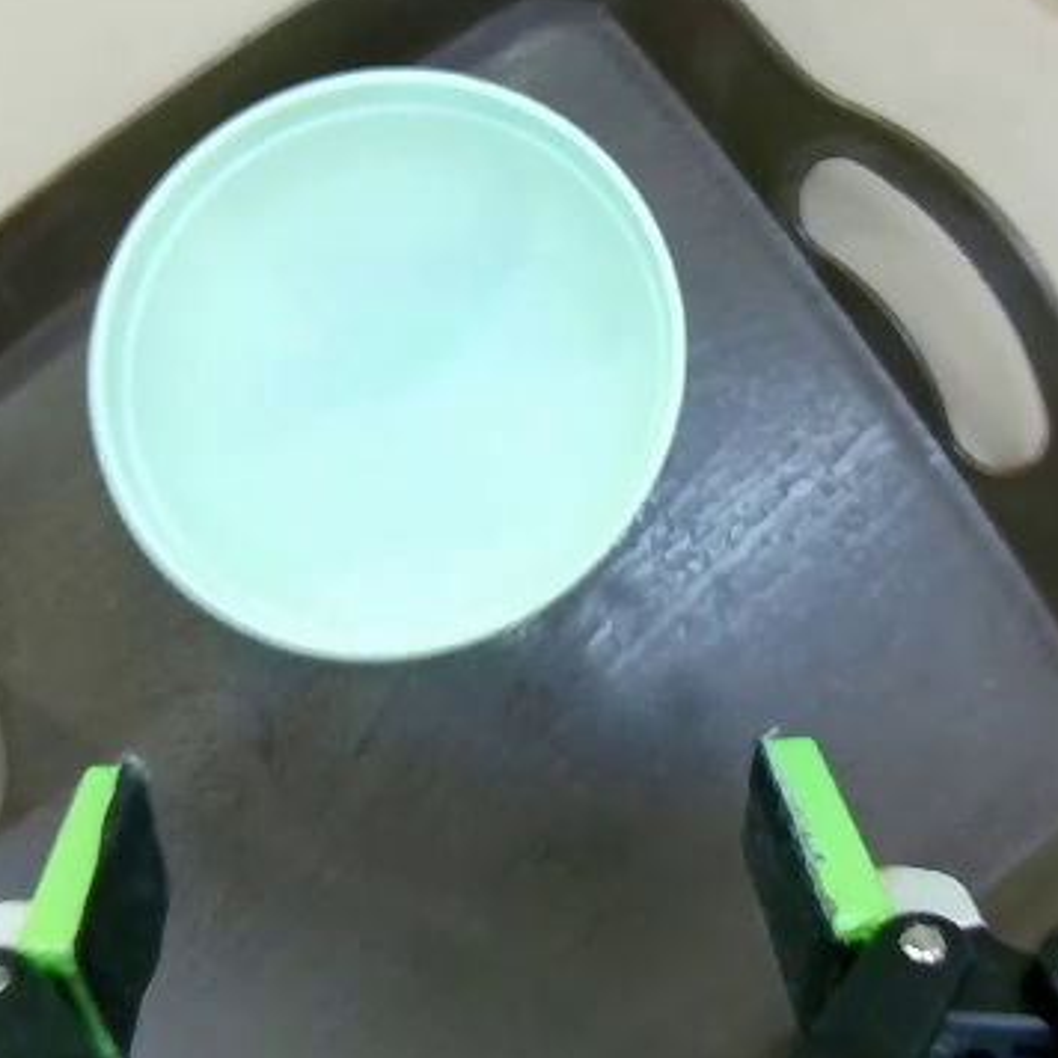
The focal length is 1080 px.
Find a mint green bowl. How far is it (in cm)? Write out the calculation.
Location: (387, 405)
Edge pixels: (87, 365), (685, 365)
Apparent size = 685 - 87 = 598 px
Real size ≈ 11.3 cm
Distance = focal length * real size / apparent size = 1080 * 11.3 / 598 = 20.4 cm
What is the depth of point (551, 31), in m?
0.26
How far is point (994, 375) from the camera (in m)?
0.24
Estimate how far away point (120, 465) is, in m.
0.19
